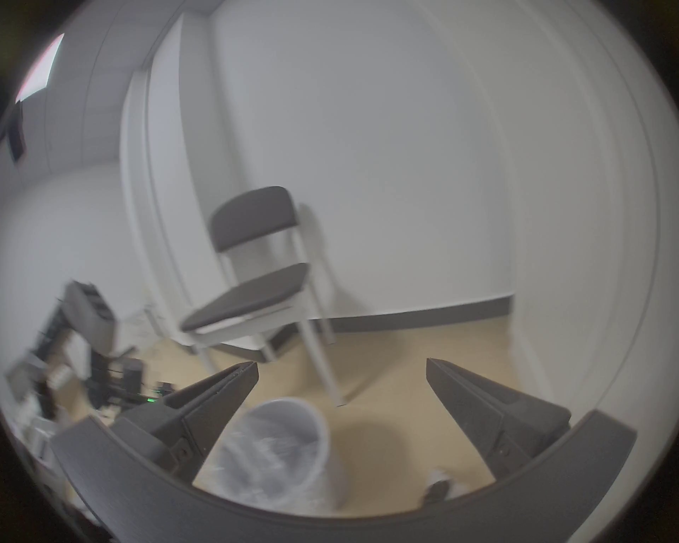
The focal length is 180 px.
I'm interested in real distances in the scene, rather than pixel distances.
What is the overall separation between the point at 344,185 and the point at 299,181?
0.214m

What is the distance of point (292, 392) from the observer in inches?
24.67

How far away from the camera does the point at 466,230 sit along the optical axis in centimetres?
57.5

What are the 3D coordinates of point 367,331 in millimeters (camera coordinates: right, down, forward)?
(137, 291, 880)

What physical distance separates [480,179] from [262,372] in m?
1.217

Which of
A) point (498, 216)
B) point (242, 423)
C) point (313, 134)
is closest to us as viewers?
point (242, 423)

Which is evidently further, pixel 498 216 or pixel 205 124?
pixel 205 124

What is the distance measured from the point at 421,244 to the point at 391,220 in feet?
0.484

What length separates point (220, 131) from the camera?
75.6 cm

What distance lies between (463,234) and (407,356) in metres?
0.501

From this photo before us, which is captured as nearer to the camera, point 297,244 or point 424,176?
point 424,176

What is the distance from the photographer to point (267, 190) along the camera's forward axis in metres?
0.695

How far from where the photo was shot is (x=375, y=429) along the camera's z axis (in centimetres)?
40.6

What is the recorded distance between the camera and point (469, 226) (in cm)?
56.5

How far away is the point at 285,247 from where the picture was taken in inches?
35.40

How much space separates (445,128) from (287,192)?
644mm

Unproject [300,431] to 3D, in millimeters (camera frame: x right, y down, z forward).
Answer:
(-93, 375, 343)

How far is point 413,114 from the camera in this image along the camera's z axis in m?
0.494

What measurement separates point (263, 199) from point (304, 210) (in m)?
0.186

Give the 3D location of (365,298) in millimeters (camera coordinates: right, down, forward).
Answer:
(115, 120, 831)

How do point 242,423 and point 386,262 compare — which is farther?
point 386,262

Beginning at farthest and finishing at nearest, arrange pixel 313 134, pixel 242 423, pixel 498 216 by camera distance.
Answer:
pixel 313 134
pixel 498 216
pixel 242 423

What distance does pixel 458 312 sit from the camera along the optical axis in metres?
0.679
